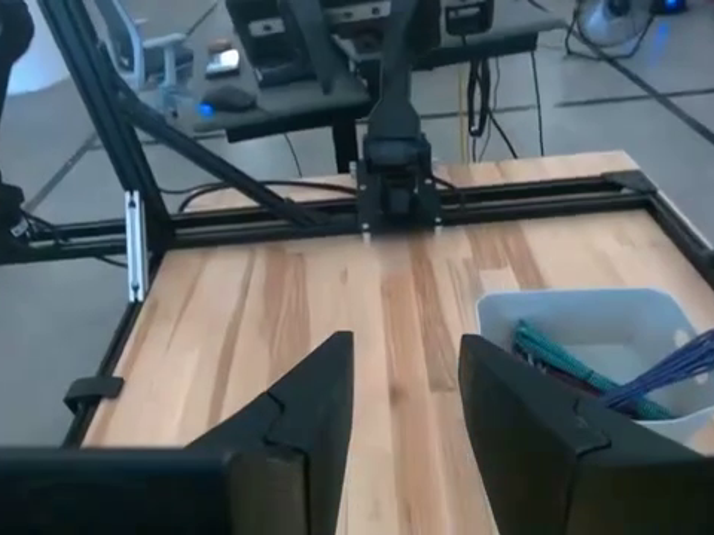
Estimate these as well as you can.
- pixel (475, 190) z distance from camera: 744 mm
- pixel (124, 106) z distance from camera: 587 mm
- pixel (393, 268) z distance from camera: 650 mm
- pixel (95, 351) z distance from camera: 622 mm
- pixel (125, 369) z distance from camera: 559 mm
